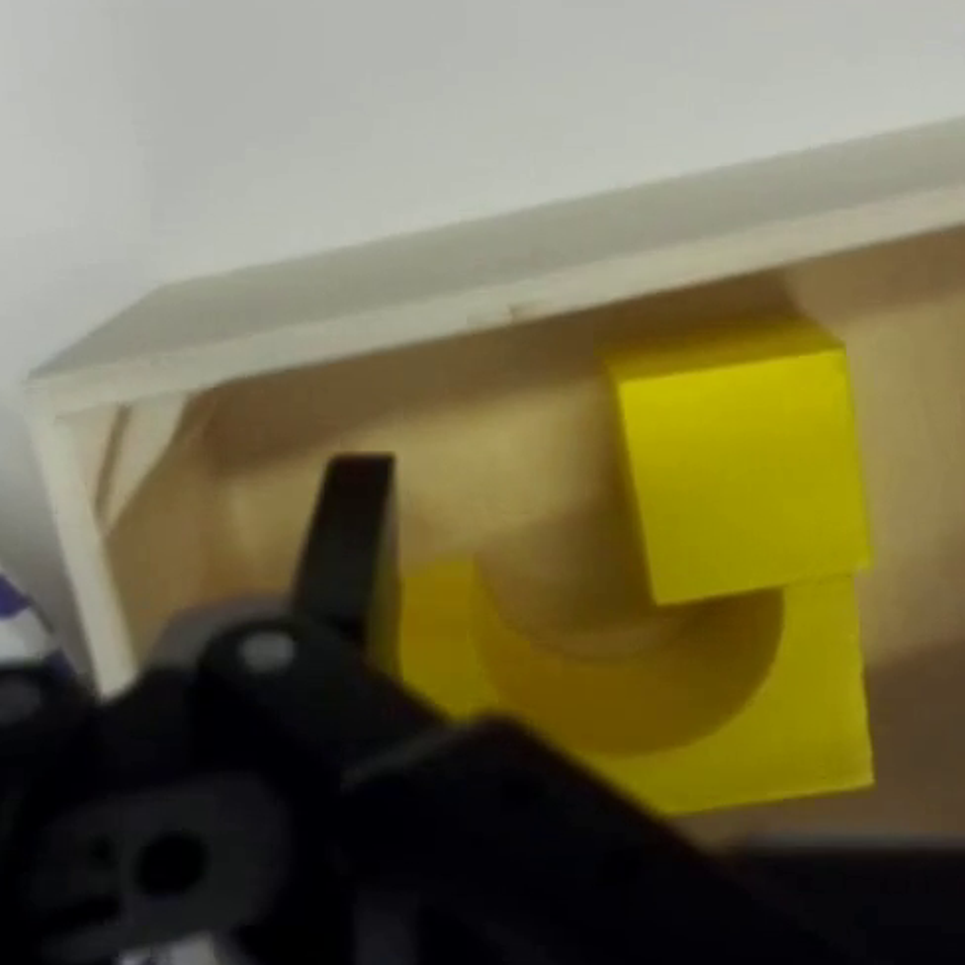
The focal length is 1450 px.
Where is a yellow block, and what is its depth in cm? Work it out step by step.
Location: (740, 436)
Edges: (630, 478), (855, 441)
Span in pixels = sqrt((855 - 630)^2 + (478 - 441)^2) = 228 px
Real span: about 2.8 cm
Distance = focal length * real span / span in pixels = 1450 * 2.8 / 228 = 17.8 cm
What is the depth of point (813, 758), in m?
0.190
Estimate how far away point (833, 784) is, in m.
0.191
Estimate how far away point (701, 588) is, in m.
0.185
